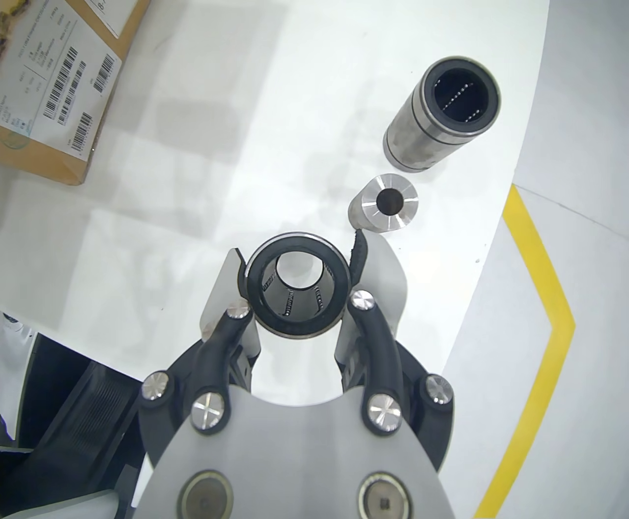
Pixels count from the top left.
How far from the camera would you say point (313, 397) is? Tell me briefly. The distance between the lens and point (313, 397) is 8.0 in.
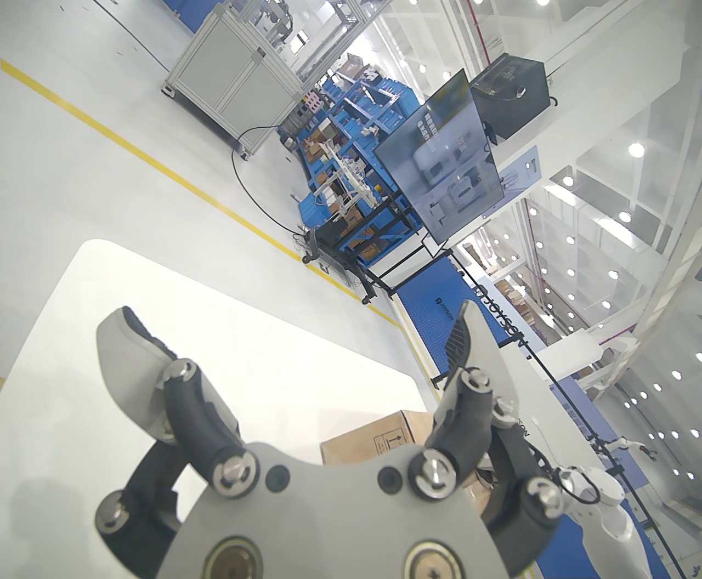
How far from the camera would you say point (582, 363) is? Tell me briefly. The distance between the lens and point (582, 363) is 167.1 in.
